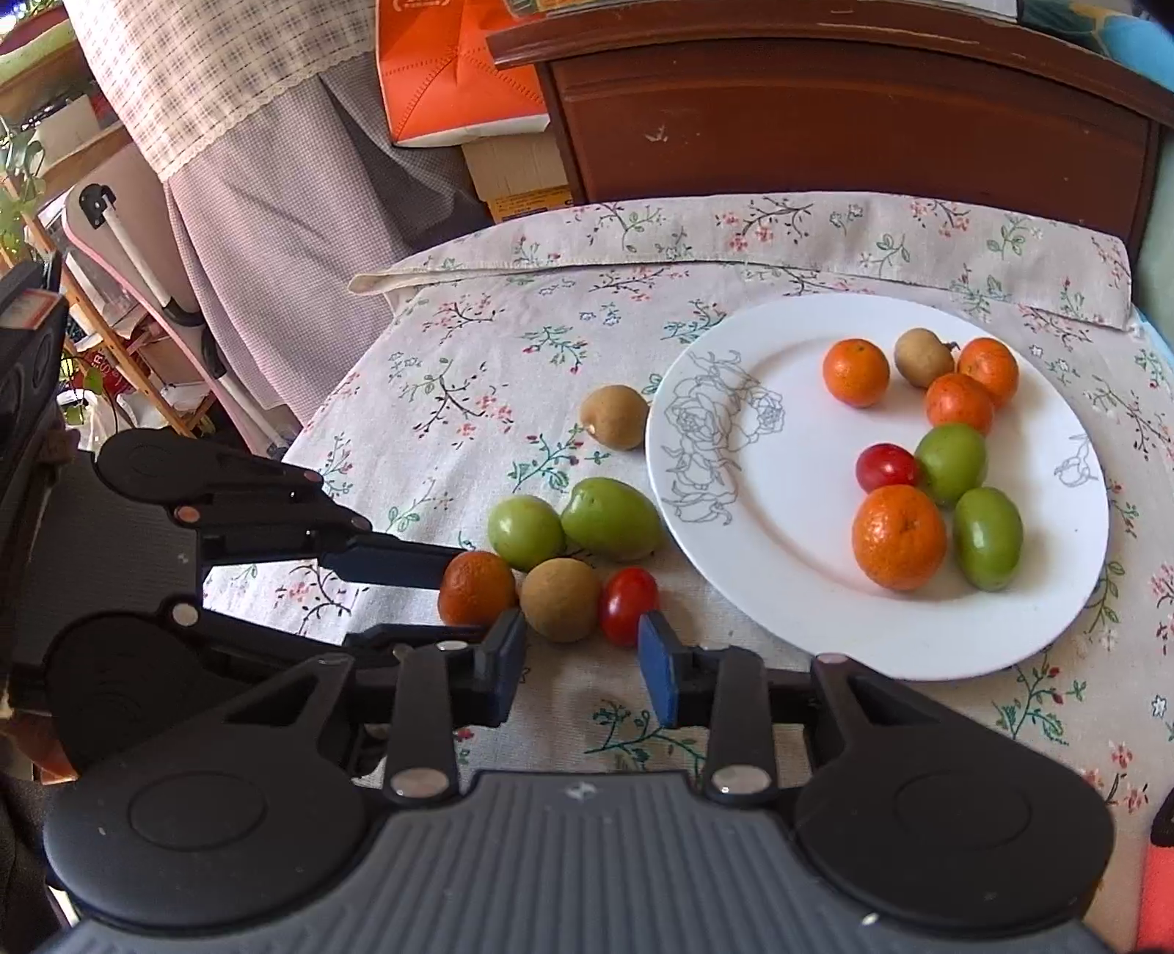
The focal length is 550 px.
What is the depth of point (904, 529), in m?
0.147
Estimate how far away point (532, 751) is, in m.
0.165
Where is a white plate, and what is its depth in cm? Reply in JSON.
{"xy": [752, 452], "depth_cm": 21.4}
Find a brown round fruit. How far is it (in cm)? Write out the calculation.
Position in the image: (613, 412)
Endpoints: (579, 409), (645, 422)
Size in pixels = √((645 − 579)² + (422 − 409)²) = 67 px
Real size ≈ 2.9 cm
Depth = focal length × real size ÷ size in pixels = 550 × 2.9 ÷ 67 = 23.8 cm
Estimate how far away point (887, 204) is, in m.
0.268
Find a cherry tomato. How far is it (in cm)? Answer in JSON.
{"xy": [882, 465], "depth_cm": 17.4}
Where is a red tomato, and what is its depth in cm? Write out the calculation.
Position in the image: (629, 594)
Endpoints: (606, 637), (647, 571)
Size in pixels = √((647 − 606)² + (637 − 571)²) = 78 px
Real size ≈ 2.5 cm
Depth = focal length × real size ÷ size in pixels = 550 × 2.5 ÷ 78 = 17.6 cm
